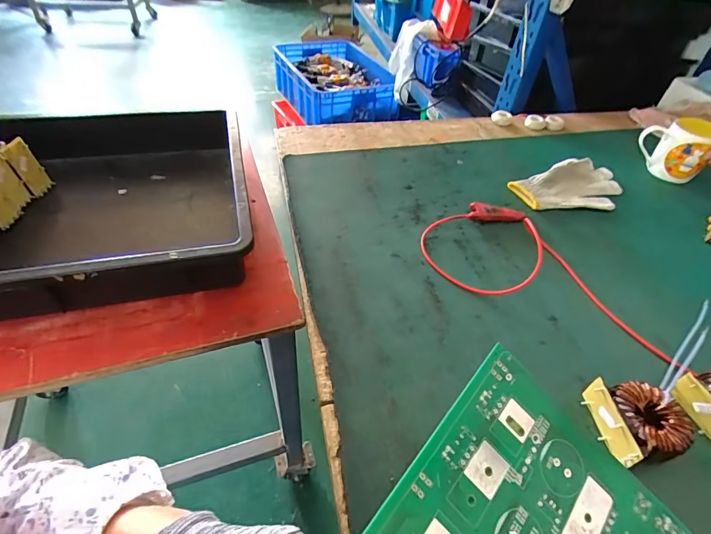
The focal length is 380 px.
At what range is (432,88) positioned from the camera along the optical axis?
55.76 inches

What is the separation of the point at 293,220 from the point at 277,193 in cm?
130.9

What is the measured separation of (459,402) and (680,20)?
4.355ft

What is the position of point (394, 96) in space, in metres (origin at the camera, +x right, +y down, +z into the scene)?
(0.162, -0.716, 1.608)

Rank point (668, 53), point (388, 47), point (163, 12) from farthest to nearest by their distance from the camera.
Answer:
point (163, 12) > point (388, 47) > point (668, 53)

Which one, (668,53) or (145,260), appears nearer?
(145,260)

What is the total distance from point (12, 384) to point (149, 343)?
122 millimetres

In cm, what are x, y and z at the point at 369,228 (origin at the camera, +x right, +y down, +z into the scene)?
(2.0, -5.6, 56.6)

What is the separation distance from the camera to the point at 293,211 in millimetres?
585

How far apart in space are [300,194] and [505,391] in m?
0.445

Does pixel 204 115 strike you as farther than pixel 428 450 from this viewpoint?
Yes

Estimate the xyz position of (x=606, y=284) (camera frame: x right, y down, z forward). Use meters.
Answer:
(0.339, 0.024, 0.518)

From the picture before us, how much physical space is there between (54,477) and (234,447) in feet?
1.852

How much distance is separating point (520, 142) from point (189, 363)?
40.66 inches

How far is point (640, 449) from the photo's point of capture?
34.0 cm

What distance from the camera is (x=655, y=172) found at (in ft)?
2.368

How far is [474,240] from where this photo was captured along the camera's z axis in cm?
57.1

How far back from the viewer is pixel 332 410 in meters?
0.382

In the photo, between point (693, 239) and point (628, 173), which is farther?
point (628, 173)

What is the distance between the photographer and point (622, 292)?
50.9cm

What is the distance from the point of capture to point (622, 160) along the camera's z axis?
0.749 meters

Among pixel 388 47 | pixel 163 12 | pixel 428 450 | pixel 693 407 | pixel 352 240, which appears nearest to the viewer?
pixel 428 450

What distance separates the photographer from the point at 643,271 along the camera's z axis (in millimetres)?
539
